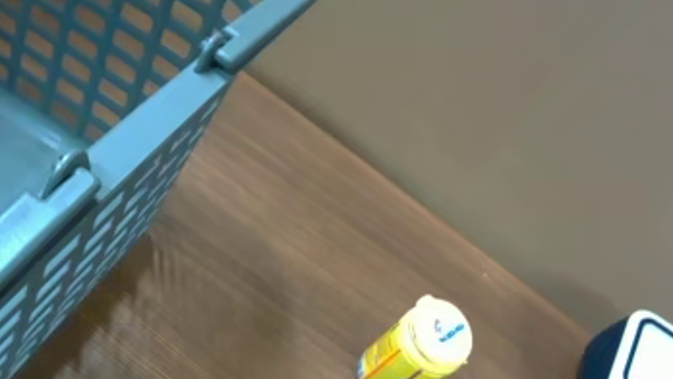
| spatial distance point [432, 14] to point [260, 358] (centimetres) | 37.5 |
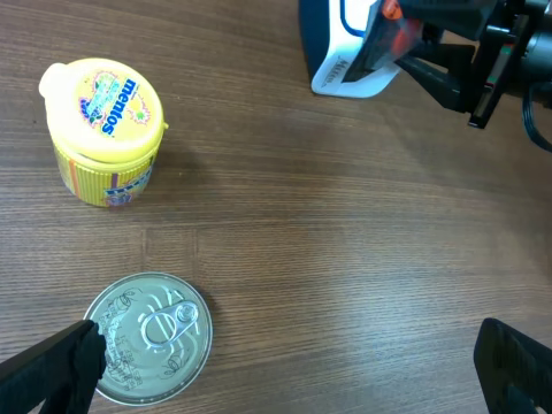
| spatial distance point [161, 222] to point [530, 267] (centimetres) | 42.6 |
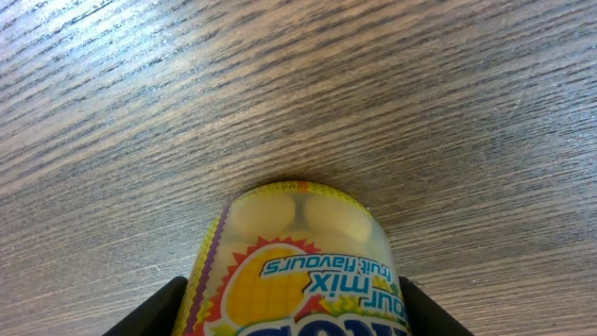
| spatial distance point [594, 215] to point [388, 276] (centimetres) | 6.8 |
